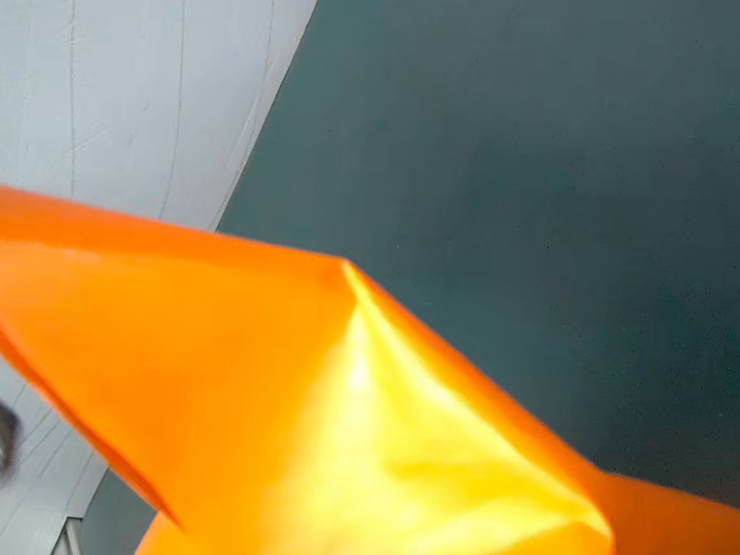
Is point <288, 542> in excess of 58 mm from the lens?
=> Yes
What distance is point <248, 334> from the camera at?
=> 90 mm
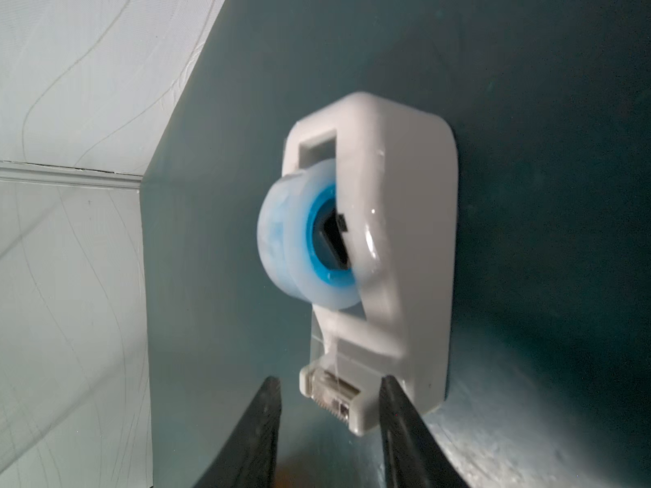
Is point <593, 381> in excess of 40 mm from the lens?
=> Yes
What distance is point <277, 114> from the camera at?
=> 222 mm
